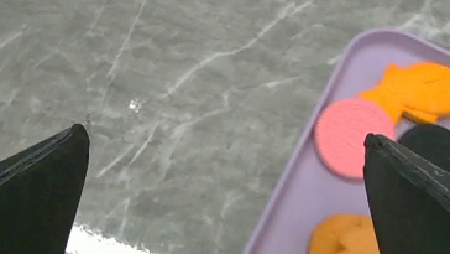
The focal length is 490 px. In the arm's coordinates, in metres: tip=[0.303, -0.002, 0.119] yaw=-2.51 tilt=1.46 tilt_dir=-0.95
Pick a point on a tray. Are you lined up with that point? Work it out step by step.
Tray: at (309, 193)
Where the gripper would land if lowered vertically: (198, 237)
Offset right in the picture ≈ 0.056 m
Offset up in the picture ≈ 0.024 m
Picture right, in the arm's axes = (cos(yaw), sin(yaw)) = (cos(-2.51), sin(-2.51)) = (-0.807, -0.590)
Picture up, in the arm's axes = (-sin(yaw), cos(yaw)) = (0.590, -0.807)
Move = offset right × picture right + offset up × picture up = 0.056 × (-0.807, -0.590) + 0.024 × (0.590, -0.807) = (-0.031, -0.052) m
Goal = tip + move = (0.303, -0.002) + (-0.031, -0.052) = (0.272, -0.054) m
Length of the move = √((-0.031)² + (-0.052)²) = 0.061 m
Lined up (within 0.02 m)? 0.061 ≥ 0.02, so no
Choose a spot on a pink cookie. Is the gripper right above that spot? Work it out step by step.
Pink cookie: at (348, 119)
Where the gripper would land if lowered vertically: (198, 237)
Offset right in the picture ≈ 0.075 m
Offset up in the picture ≈ 0.063 m
Picture right, in the arm's axes = (cos(yaw), sin(yaw)) = (cos(-2.51), sin(-2.51)) = (-0.807, -0.590)
Picture up, in the arm's axes = (-sin(yaw), cos(yaw)) = (0.590, -0.807)
Move = offset right × picture right + offset up × picture up = 0.075 × (-0.807, -0.590) + 0.063 × (0.590, -0.807) = (-0.023, -0.095) m
Goal = tip + move = (0.303, -0.002) + (-0.023, -0.095) = (0.280, -0.097) m
Length of the move = √((-0.023)² + (-0.095)²) = 0.098 m
Lined up (within 0.02 m)? 0.098 ≥ 0.02, so no
